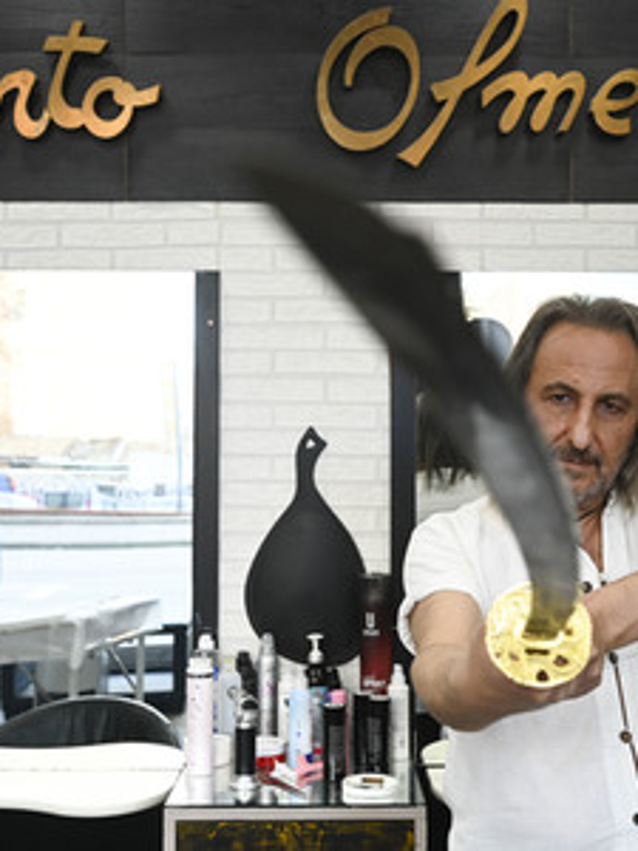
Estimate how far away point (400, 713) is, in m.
2.23
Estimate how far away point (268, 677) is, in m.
2.23
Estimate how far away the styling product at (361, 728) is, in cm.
184.0
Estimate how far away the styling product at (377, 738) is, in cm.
217.5
